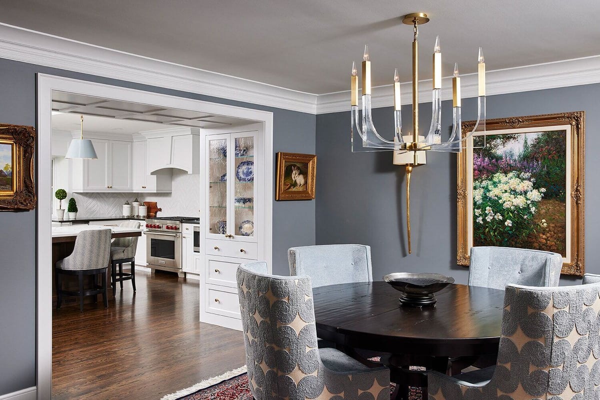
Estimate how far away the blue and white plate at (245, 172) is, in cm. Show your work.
Opposite edges: (245, 160), (245, 182)
Real size: about 20.8 cm
Size in the image = 182 - 160 = 22 px
Focal length: about 520 px
Distance from the camera = focal length * real size / size in the image = 520 * 20.8 / 22 = 491.6 cm
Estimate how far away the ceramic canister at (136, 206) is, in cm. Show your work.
Opposite edges: (136, 198), (136, 216)
Real size: about 33.5 cm
Size in the image = 216 - 198 = 18 px
Distance from the camera = focal length * real size / size in the image = 520 * 33.5 / 18 = 967.8 cm
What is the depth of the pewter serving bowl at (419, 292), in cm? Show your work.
Opposite edges: (383, 280), (454, 281)
Real size: about 36.8 cm
Size in the image = sqrt((454 - 383)^2 + (281 - 280)^2) = 71 px
Distance from the camera = focal length * real size / size in the image = 520 * 36.8 / 71 = 269.5 cm
